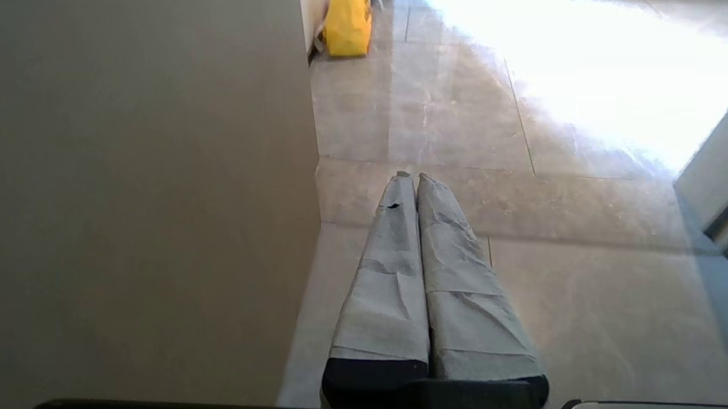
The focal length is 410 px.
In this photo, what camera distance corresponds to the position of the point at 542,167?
1.143 m

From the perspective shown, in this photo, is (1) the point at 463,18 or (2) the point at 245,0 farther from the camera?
(1) the point at 463,18

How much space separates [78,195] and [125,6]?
0.133 m

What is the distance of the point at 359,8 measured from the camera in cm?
151.5

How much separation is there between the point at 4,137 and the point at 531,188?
1.084m

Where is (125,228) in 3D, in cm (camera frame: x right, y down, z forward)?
(-16.9, 1.8, 29.2)

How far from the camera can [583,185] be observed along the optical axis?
109.0 cm

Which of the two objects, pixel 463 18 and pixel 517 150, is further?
pixel 463 18

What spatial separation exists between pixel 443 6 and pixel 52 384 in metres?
2.181

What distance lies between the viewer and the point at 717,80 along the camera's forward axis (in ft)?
4.938

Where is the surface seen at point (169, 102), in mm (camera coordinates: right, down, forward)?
(-159, -84, 336)

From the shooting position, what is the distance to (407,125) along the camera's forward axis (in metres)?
1.294

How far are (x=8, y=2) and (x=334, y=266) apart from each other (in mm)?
757

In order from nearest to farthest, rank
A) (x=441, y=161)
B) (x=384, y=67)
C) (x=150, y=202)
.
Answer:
(x=150, y=202) → (x=441, y=161) → (x=384, y=67)

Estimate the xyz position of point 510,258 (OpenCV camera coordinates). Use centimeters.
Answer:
(33.7, 12.4, 91.9)

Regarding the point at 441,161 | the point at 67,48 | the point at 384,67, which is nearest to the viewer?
the point at 67,48

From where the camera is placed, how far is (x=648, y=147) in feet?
3.970

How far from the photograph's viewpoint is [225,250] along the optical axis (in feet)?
1.518

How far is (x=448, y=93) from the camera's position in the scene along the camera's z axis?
56.54 inches

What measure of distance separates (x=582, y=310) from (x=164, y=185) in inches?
32.35

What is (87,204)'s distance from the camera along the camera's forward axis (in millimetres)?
255

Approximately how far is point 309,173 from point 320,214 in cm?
17.2

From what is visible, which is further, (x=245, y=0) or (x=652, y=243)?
(x=652, y=243)
